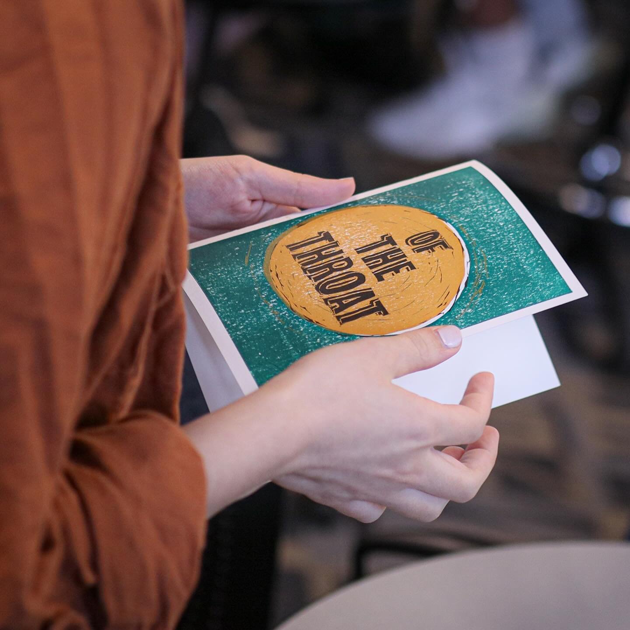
Seen from the camera, point [78, 262] lies at a depth of 0.443 m.
Measured point to point, point [112, 68] and point [78, 262] are 0.078 m apart.
The booklet appears at a camera distance of 0.620 m.
The z-distance from the camera to point [165, 9] is 0.455 m.
Along the camera's viewing axis, point [112, 68] is 0.447 m out.
